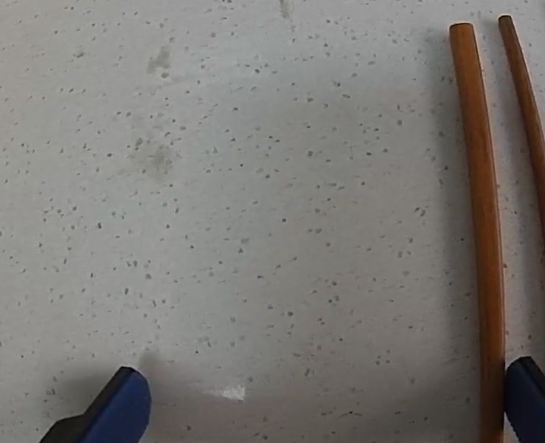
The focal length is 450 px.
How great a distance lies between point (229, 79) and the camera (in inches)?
5.20

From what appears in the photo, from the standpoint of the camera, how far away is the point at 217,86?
13.2 centimetres

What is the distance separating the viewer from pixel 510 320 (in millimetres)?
111

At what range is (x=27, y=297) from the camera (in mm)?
128

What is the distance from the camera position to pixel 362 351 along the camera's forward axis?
0.11 m

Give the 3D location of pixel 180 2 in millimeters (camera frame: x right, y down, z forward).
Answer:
(-33, -74, 140)

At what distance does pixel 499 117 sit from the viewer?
121 millimetres

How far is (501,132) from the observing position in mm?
120

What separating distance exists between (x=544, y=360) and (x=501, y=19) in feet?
0.35

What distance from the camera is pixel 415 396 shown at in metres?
0.11

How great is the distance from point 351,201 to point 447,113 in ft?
0.13

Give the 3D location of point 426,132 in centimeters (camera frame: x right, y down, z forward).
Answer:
(4.3, -2.6, 12.2)

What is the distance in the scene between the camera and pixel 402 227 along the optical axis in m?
0.12

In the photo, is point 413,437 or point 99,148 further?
point 99,148

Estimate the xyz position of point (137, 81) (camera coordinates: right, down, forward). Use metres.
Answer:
(-0.044, -0.044, 0.136)

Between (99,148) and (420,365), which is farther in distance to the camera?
(99,148)

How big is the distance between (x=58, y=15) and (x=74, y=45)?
0.064ft

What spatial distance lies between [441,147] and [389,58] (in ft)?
0.10

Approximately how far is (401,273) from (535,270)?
0.130ft

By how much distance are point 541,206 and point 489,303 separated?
0.03m

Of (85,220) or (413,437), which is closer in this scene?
(413,437)
